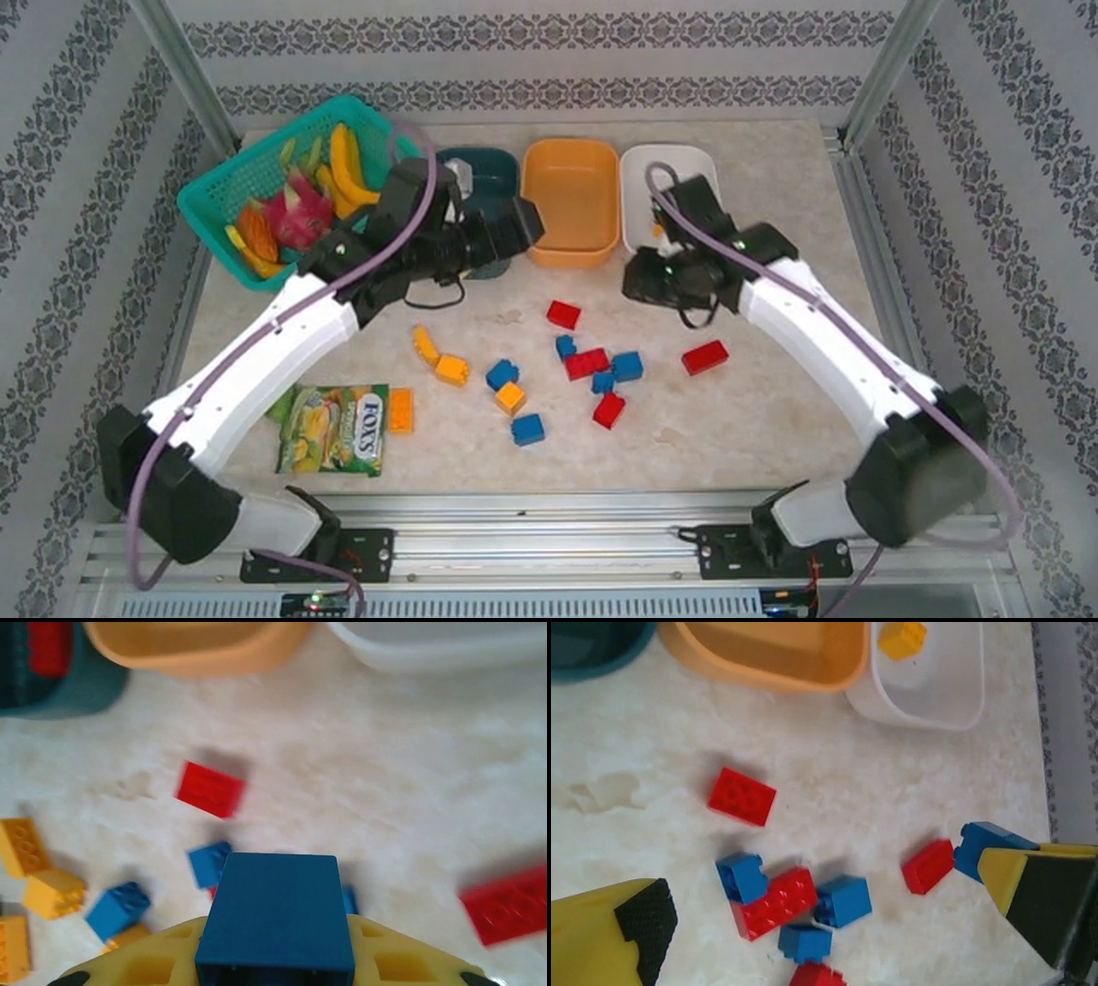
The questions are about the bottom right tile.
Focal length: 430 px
Q1. quick check: the yellow brick seen at column 904, row 635 left or right of the tool tip
Answer in a sentence.
A1. The answer is right.

Q2. How far forward until the jaws are level with the yellow brick seen at column 904, row 635? (Unit: cm) Tell me briefly.
A2. 37.6 centimeters.

